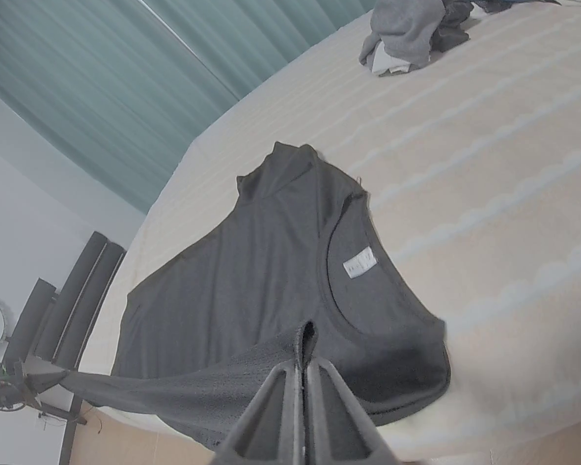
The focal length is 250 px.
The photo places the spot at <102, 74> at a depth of 1.45 m.
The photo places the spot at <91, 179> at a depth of 2.16 m.
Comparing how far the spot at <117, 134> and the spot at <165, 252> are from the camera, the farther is the spot at <117, 134>.
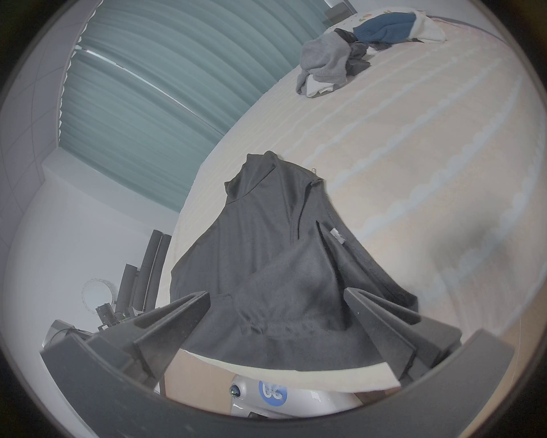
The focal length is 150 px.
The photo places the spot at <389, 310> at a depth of 0.05 m.
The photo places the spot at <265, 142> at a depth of 0.42 m.
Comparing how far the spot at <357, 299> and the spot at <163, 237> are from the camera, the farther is the spot at <163, 237>.
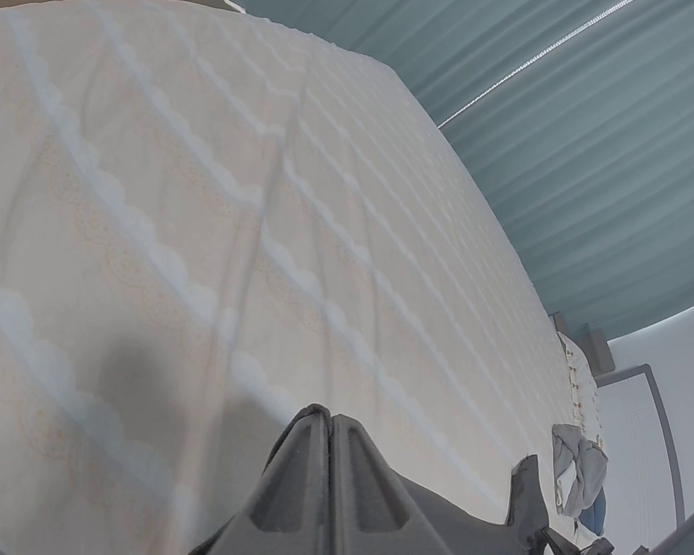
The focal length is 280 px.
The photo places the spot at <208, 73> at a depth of 0.22 m.
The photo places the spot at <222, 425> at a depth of 0.12 m.
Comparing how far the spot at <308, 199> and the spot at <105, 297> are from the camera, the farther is the spot at <308, 199>.
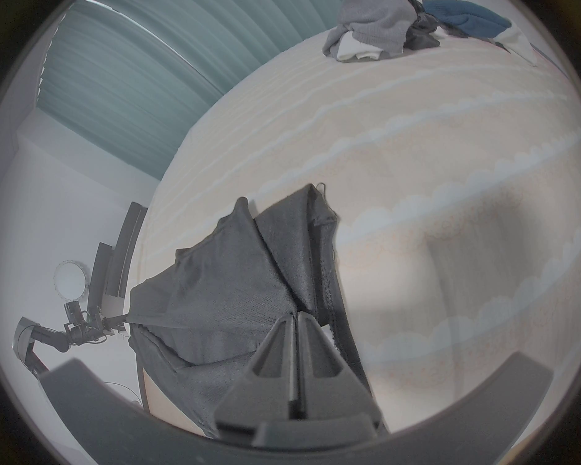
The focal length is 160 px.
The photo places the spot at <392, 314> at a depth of 0.08 m.
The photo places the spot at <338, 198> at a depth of 0.12 m.
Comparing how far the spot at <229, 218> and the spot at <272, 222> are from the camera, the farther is the spot at <229, 218>.
